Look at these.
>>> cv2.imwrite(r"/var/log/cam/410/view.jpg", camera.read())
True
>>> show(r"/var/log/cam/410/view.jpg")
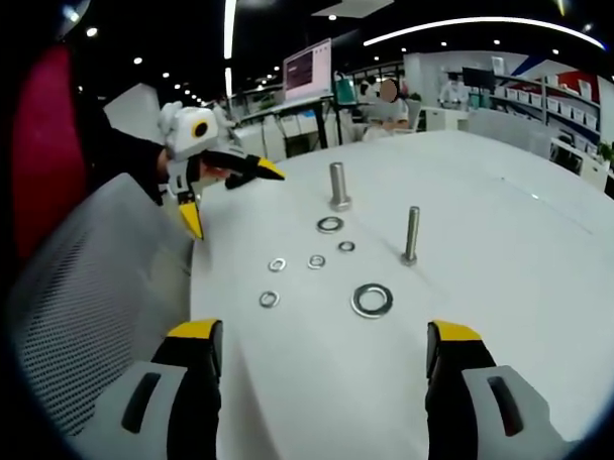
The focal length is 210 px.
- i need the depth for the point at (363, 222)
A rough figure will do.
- I'd say 273 millimeters.
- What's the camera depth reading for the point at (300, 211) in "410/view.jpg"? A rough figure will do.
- Looks like 326 millimeters.
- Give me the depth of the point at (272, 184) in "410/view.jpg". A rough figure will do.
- Depth: 458 millimeters.
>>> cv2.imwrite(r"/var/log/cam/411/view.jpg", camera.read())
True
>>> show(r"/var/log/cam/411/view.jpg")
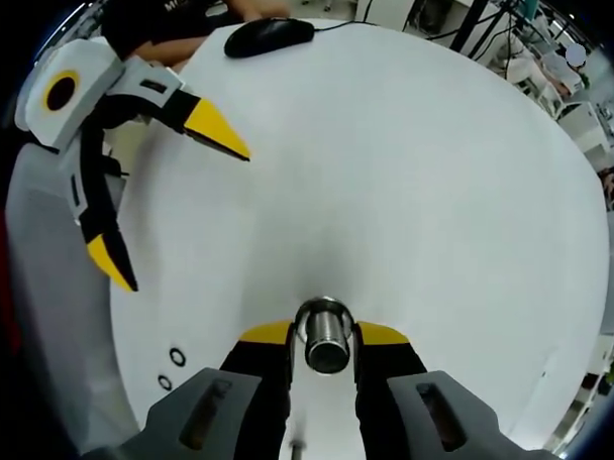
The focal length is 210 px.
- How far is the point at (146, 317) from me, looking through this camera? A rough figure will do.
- About 147 millimeters.
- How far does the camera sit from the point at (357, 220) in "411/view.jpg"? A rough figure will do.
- Approximately 150 millimeters.
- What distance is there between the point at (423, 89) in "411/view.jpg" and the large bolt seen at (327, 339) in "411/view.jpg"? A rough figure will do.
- Estimated: 244 millimeters.
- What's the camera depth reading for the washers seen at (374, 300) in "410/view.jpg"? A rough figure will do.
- The depth is 171 millimeters.
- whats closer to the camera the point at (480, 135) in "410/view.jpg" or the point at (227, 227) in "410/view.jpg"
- Pretty sure it's the point at (227, 227) in "410/view.jpg".
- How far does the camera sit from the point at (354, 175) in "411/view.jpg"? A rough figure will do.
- It's 155 millimeters away.
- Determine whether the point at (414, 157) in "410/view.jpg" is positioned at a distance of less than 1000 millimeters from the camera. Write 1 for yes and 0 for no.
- 1
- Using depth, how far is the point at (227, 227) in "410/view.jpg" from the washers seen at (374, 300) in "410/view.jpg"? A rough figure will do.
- About 249 millimeters.
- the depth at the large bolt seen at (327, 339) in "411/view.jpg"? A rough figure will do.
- Roughly 78 millimeters from the viewpoint.
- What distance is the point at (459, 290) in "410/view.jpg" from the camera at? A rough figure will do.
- Close to 153 millimeters.
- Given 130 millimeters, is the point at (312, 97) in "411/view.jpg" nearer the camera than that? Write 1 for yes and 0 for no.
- 0
